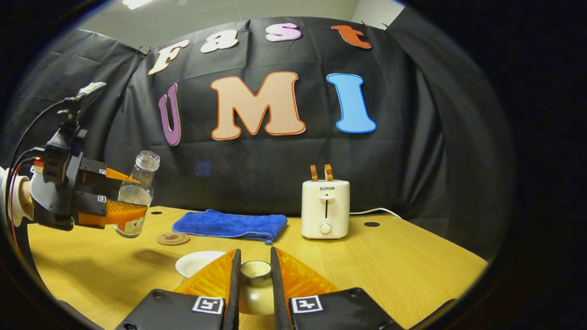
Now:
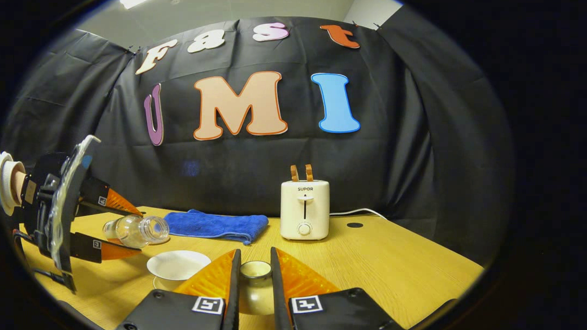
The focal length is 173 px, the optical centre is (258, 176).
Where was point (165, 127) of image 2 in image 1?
[182, 127]
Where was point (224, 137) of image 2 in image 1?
[242, 137]
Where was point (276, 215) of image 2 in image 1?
[296, 215]
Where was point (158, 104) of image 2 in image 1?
[174, 104]
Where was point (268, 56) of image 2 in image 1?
[283, 56]
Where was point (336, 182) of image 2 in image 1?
[354, 182]
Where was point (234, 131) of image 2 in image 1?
[253, 131]
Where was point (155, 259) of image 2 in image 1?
[184, 260]
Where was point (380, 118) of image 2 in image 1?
[394, 118]
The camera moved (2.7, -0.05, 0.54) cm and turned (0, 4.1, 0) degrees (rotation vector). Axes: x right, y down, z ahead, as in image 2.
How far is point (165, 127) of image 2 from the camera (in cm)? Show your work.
Same point in image 1: (182, 127)
Lens distortion: too large to triangulate
Estimated depth ≈ 76.3 cm
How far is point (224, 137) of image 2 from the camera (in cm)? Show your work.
Same point in image 1: (242, 137)
Lens distortion: too large to triangulate
Estimated depth ≈ 71.0 cm
